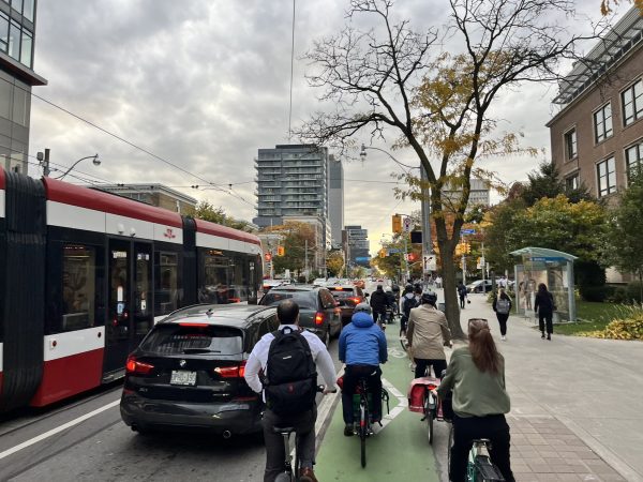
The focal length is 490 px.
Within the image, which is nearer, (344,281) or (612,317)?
(612,317)

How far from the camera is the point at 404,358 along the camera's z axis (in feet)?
38.4

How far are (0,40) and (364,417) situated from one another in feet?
124

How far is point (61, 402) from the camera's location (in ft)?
24.4

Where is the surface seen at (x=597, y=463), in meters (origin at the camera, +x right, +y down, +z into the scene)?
(2.73, 2.20, 4.80)

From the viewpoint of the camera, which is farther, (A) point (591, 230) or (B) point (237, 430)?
(A) point (591, 230)

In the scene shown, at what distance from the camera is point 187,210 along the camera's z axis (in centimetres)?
5606

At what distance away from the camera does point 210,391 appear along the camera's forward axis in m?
4.95

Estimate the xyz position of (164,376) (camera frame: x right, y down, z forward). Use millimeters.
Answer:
(-1656, 1430, 5117)

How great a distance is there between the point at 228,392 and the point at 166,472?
92cm

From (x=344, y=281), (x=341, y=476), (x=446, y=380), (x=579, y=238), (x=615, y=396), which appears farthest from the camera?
(x=344, y=281)

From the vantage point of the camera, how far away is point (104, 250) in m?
8.11

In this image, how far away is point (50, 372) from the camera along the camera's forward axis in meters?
6.67

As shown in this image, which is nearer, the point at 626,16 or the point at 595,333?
the point at 595,333

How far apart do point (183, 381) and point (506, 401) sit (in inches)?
125

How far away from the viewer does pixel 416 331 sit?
21.3 ft

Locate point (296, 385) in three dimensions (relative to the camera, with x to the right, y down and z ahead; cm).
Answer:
(-18, 101, 338)

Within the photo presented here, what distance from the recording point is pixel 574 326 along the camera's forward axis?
17.0 meters

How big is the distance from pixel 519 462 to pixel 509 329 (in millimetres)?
13651

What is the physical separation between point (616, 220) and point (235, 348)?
16880 millimetres

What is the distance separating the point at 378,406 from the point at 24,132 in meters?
36.6

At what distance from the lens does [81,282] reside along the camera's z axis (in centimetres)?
745

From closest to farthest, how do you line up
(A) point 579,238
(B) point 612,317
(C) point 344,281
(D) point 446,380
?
1. (D) point 446,380
2. (B) point 612,317
3. (A) point 579,238
4. (C) point 344,281
